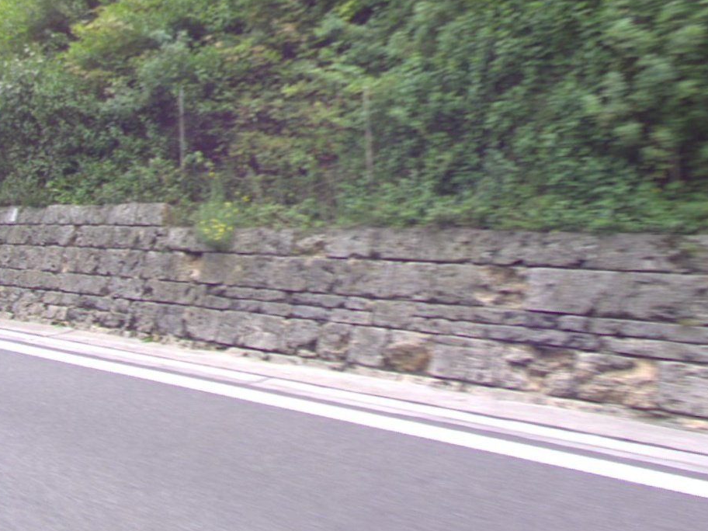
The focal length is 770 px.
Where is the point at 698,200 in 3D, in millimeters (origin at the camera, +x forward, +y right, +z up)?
(6094, 2602, 489)

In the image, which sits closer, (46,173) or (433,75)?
(433,75)

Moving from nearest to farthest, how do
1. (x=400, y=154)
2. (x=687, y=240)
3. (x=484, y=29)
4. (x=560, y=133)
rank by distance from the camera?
1. (x=687, y=240)
2. (x=560, y=133)
3. (x=484, y=29)
4. (x=400, y=154)

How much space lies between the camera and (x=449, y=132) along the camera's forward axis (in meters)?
7.81

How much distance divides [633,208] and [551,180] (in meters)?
0.84

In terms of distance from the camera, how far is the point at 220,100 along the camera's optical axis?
10000 millimetres

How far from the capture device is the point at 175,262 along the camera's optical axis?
934 centimetres

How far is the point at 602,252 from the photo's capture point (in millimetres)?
6415

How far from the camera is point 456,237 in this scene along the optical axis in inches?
282

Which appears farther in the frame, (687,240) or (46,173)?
(46,173)

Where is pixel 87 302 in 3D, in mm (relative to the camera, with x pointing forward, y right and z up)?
(10080, -3534, -484)

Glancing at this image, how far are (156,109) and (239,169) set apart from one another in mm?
1985

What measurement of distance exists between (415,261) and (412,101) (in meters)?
1.67

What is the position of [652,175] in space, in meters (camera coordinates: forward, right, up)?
(6.47, 2.41, 0.72)

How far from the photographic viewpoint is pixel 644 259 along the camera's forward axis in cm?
619

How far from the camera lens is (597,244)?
6450 mm

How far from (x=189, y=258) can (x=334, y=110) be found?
255cm

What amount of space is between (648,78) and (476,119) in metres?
1.62

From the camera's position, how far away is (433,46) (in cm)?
813

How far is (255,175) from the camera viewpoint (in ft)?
31.1

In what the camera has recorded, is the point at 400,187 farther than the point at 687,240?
Yes

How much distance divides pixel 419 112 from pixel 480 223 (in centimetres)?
138

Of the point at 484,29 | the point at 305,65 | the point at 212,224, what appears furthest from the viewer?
the point at 305,65
